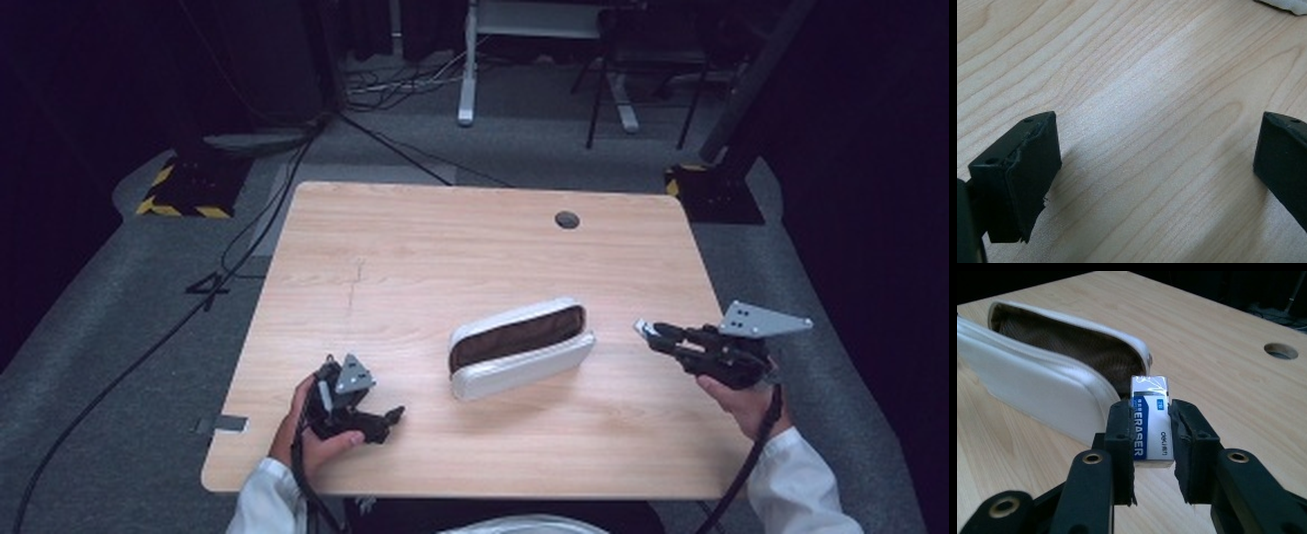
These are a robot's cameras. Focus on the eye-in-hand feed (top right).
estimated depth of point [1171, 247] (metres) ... 0.089
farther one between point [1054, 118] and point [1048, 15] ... point [1048, 15]
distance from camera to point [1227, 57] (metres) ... 0.123
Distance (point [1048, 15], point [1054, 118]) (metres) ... 0.076
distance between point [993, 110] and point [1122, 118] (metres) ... 0.057
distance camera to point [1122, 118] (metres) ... 0.110
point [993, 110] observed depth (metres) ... 0.112
